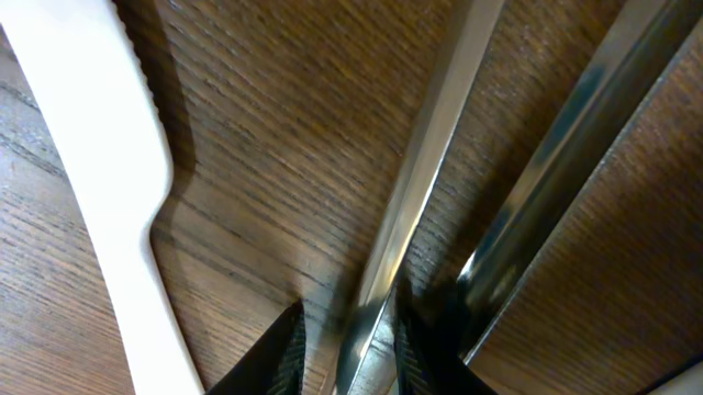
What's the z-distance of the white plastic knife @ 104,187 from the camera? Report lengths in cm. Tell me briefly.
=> From the viewpoint of this photo, the white plastic knife @ 104,187 is 7.5 centimetres away.
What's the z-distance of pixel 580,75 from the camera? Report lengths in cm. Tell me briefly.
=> From the viewpoint of this photo, pixel 580,75 is 7.0 centimetres away.
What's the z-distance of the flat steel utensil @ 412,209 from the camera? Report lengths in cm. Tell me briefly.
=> From the viewpoint of this photo, the flat steel utensil @ 412,209 is 8.2 centimetres away.
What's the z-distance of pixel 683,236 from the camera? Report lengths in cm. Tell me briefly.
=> From the viewpoint of this photo, pixel 683,236 is 8.7 centimetres away.
